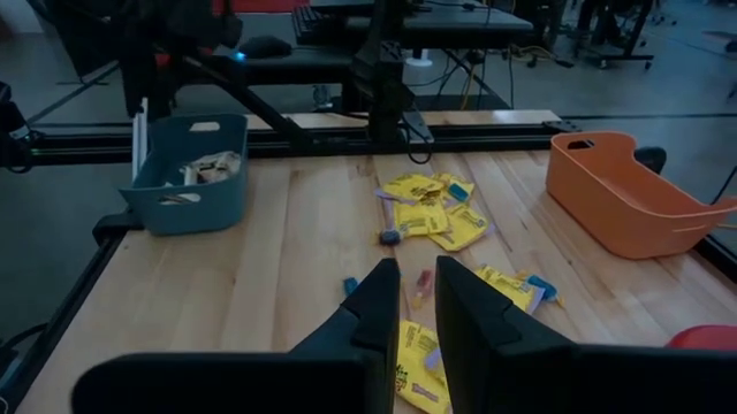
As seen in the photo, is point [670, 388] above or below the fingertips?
below
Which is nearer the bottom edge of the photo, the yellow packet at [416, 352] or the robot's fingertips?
the yellow packet at [416, 352]
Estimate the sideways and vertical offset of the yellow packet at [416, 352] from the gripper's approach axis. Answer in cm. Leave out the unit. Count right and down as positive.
(2.9, 18.4)
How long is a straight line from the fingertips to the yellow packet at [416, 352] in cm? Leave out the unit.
25.5
